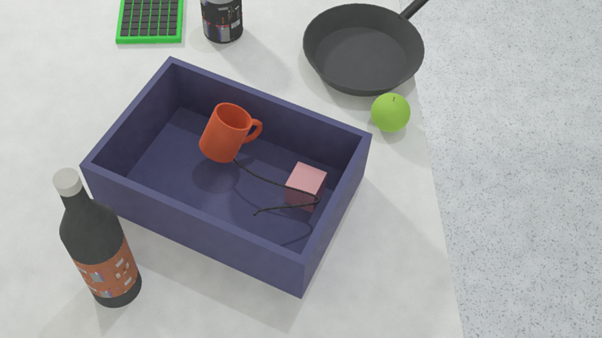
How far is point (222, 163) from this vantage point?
111.8cm

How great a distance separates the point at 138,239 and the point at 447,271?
50.3cm

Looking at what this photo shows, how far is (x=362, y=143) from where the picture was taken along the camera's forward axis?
1010 millimetres

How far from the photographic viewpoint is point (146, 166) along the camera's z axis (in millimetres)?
1108

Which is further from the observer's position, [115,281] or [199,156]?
[199,156]

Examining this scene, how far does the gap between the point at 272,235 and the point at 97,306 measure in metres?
0.293

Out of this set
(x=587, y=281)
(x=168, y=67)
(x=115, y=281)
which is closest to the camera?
(x=115, y=281)

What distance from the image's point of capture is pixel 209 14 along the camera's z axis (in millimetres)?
1223

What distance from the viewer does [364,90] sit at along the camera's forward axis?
3.850 feet

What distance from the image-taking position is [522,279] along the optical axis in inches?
74.81

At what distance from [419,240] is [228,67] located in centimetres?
50.9

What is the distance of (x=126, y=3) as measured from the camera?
1.323 metres

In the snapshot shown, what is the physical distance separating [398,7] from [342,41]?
0.170 meters

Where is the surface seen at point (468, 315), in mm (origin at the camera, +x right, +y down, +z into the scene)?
(484, 424, 1828)

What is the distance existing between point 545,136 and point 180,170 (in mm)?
1542

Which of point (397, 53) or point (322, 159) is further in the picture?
point (397, 53)

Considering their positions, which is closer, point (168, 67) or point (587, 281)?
point (168, 67)

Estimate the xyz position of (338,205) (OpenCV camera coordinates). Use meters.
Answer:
(0.057, 0.056, 0.965)

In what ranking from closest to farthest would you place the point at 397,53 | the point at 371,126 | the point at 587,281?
the point at 371,126, the point at 397,53, the point at 587,281

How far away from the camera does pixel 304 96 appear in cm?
121.8

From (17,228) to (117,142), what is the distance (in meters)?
0.218

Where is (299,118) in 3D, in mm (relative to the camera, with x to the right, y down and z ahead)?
(-3, -84, 1054)

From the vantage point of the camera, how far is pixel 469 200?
2051 mm
